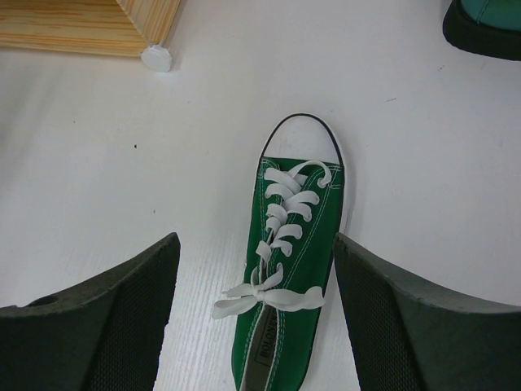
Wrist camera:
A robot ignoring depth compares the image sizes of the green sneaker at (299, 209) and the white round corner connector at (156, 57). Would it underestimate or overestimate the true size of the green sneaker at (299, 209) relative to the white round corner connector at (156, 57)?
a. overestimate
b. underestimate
a
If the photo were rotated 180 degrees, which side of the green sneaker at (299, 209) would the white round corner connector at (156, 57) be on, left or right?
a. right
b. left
a
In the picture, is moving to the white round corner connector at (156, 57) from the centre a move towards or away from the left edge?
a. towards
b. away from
a
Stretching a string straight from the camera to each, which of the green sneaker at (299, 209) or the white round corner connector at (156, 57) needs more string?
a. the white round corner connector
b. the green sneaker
a
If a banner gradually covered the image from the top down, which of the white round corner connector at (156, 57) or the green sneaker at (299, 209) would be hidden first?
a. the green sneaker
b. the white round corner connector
b
